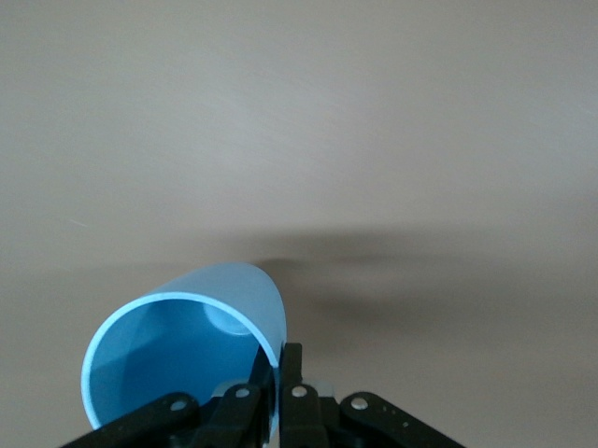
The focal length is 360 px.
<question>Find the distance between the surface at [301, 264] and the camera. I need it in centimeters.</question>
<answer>Depth: 30.9 cm.</answer>
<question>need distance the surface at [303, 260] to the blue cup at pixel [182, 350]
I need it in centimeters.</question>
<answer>approx 12.5 cm</answer>
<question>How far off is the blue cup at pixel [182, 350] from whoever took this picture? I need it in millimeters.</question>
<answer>That's 219 mm.</answer>
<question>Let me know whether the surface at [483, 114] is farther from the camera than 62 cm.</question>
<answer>Nope</answer>
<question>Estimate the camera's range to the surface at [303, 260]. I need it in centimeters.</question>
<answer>It's 30.9 cm away.</answer>
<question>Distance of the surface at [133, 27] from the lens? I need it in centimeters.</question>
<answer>About 27.7 cm from the camera.</answer>
